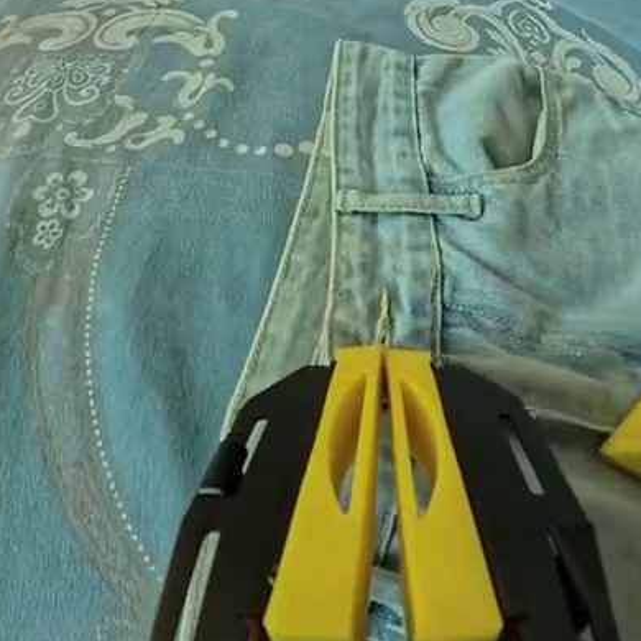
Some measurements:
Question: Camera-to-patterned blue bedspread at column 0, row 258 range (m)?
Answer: 0.377 m.

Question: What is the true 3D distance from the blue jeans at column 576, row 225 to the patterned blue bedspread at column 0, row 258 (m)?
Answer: 0.529 m.

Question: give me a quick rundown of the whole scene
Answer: A gripper with yellow fingers and black side parts is over a pair of light blue denim bottoms. They're lying on a blue fabric surface decorated with pale scrolls, flowers and dots. Another bit of something yellow pokes in at the right edge.

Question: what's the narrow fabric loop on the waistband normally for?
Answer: Holding a belt in place.

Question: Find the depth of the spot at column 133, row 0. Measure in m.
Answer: 0.582 m.

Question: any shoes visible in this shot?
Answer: No, none visible.

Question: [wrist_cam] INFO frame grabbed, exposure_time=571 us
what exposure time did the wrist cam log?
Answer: The wrist cam logged an exposure time of 571 us.

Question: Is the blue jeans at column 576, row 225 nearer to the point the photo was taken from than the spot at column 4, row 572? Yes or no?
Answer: No.

